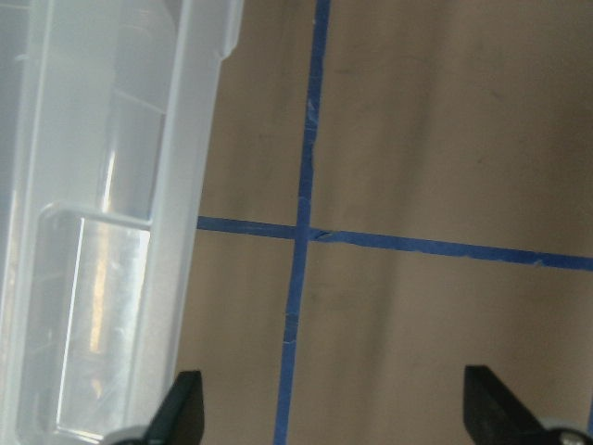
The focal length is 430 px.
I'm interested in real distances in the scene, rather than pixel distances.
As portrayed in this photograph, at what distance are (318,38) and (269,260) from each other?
16.6cm

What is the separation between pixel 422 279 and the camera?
322 millimetres

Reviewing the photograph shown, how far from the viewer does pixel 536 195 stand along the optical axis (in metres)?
0.313

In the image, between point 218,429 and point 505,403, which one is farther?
point 218,429

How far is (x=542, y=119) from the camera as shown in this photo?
12.14 inches

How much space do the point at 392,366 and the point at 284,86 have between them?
8.83 inches

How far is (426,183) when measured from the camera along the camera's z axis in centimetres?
31.6

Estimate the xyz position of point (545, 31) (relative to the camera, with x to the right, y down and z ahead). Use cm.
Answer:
(17.4, -13.5, 30.3)

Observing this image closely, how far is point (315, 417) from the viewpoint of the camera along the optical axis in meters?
0.334

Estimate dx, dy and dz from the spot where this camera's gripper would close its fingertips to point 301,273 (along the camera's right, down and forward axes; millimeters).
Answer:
(-9, -19, 165)

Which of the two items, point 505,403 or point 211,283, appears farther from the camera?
point 211,283

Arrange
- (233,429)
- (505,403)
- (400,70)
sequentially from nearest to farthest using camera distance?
(505,403)
(400,70)
(233,429)

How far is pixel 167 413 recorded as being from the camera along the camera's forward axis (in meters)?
0.117

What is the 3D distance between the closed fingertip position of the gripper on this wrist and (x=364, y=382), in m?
0.186

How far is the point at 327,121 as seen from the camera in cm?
31.4

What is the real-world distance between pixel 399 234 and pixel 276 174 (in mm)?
101

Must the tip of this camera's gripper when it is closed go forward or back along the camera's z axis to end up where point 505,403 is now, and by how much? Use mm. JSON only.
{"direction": "back", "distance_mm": 41}

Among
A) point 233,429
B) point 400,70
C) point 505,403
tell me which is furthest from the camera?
point 233,429

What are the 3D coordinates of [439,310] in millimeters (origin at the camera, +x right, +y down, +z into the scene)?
(106, 66, 324)

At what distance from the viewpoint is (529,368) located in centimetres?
32.5

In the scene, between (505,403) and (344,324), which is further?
(344,324)

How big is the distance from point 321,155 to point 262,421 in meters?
0.210

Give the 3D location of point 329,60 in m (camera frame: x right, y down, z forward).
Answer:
(0.022, -0.116, 0.310)

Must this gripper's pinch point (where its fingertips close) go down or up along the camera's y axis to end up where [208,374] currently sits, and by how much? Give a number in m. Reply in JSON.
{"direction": "down", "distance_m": 0.060}

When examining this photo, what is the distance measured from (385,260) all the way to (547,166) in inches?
5.29

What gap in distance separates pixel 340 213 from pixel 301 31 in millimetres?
134

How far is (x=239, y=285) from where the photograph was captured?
32.7cm
